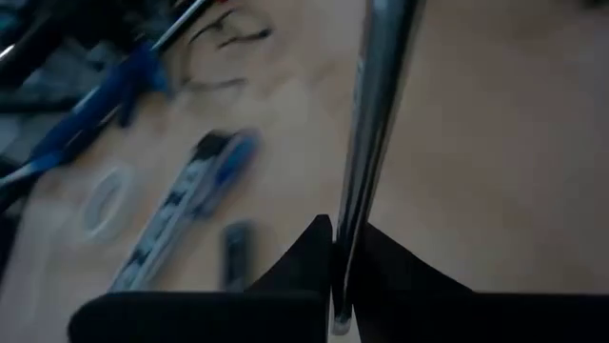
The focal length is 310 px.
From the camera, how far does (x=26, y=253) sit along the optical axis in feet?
1.611

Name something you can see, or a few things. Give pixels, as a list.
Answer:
- silver wrench [374, 105]

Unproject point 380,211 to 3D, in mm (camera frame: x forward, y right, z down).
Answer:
(206, 49, 26)

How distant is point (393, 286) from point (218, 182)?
250 mm

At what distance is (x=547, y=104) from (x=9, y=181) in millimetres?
787

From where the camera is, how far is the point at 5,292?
18.23 inches

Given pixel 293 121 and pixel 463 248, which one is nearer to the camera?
pixel 463 248

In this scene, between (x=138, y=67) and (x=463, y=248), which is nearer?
(x=463, y=248)

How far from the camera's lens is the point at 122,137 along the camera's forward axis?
50.1 cm

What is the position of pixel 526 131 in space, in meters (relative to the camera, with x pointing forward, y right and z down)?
(0.181, 0.130, -0.025)

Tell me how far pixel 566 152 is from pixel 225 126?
30.2 centimetres

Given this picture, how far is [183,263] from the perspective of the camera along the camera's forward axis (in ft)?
0.934

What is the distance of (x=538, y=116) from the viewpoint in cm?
18.1

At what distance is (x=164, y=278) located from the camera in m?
0.288

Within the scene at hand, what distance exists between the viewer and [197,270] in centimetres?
27.0

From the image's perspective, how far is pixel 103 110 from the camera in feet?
1.742

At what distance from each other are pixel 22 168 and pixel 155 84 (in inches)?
12.65
